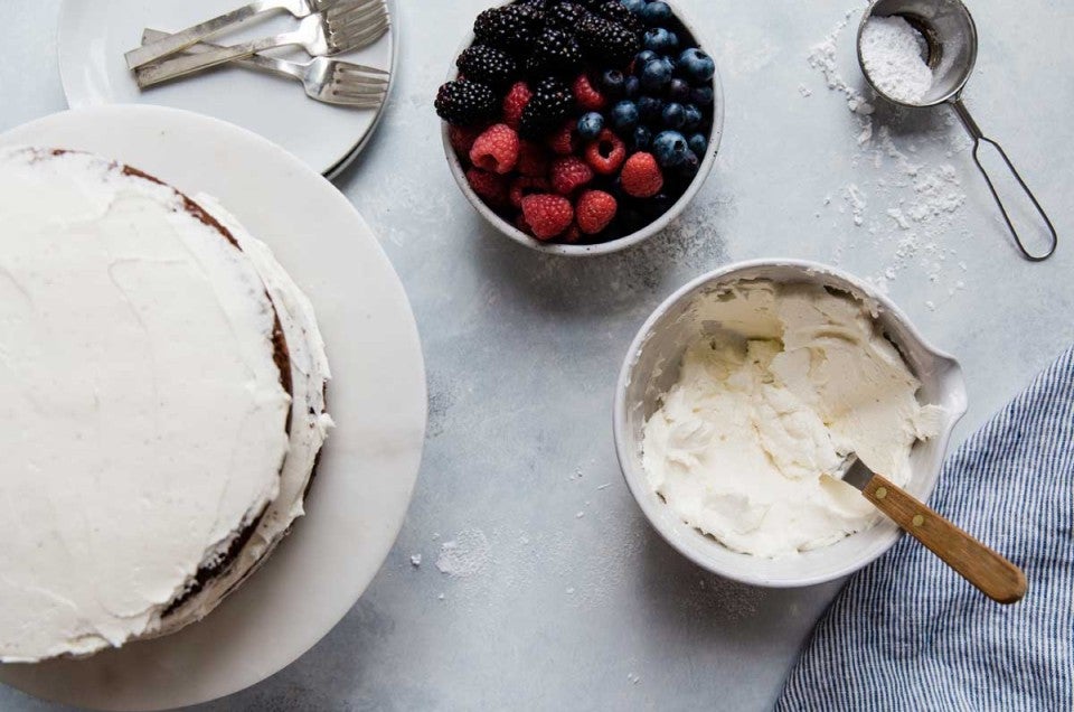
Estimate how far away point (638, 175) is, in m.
0.778
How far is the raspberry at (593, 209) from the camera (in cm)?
78.2
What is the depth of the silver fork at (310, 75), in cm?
83.0
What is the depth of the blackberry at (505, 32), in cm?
78.0
